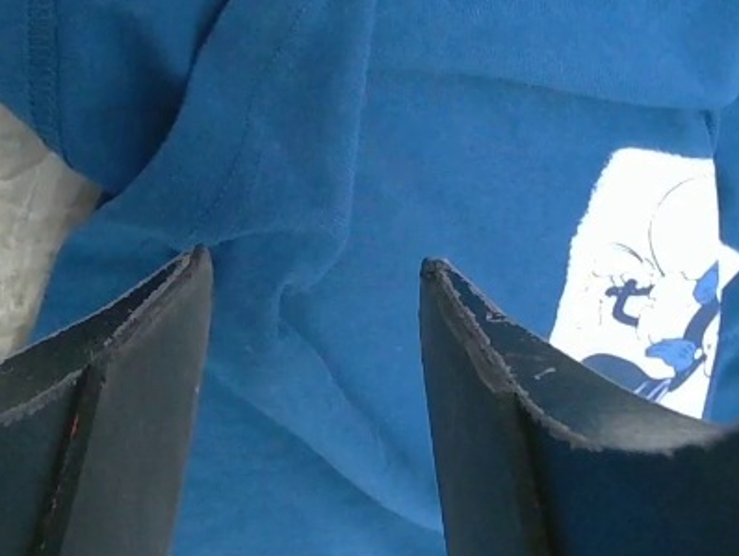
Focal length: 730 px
Check the distance from my fingertips to the blue cloth at x=342, y=32. ~7.9 centimeters.
